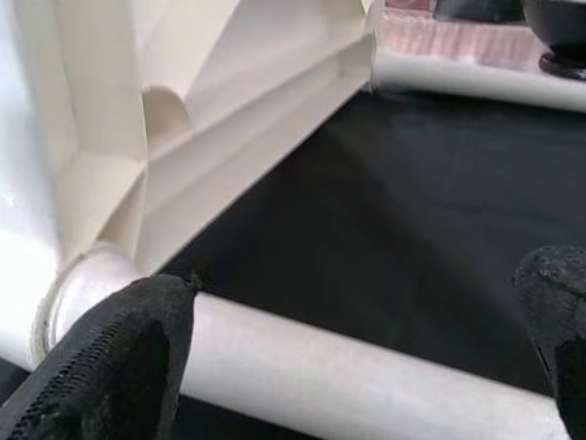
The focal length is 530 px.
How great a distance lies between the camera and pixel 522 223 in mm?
319

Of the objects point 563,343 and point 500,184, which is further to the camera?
point 500,184

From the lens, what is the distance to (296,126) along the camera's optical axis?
16.00 inches

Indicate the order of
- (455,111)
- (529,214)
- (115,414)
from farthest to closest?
(455,111) → (529,214) → (115,414)

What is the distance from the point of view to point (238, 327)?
177mm

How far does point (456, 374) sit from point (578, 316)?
92 millimetres

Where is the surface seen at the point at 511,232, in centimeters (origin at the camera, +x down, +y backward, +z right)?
(0.7, -30.8, 13.0)

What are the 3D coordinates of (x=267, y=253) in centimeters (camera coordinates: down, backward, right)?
(1.8, -28.0, -1.3)

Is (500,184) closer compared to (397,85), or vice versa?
(500,184)

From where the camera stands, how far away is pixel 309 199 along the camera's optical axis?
338 millimetres

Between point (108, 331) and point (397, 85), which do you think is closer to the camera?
point (108, 331)

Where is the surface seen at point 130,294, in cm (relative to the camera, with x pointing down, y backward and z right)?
(1.2, -8.6, -2.6)

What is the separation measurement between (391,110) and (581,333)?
18.35 inches

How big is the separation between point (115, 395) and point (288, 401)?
0.106 m

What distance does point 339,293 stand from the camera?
9.88 inches

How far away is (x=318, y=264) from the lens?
0.272m

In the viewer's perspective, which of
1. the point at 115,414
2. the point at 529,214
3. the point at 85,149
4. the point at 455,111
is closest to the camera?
the point at 115,414

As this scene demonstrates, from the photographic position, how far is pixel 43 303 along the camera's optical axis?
0.603 ft

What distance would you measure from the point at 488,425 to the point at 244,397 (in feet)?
0.248

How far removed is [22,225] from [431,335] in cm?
16.5

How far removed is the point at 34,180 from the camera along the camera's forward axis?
17.3 cm

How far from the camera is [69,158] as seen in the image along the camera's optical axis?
0.586 feet

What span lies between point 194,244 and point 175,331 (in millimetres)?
203
